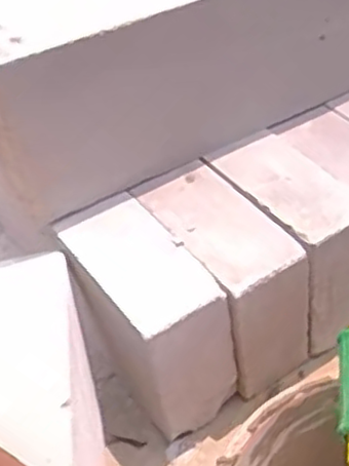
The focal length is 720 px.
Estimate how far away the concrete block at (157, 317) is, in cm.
85.2
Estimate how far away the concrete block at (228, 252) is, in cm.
88.6
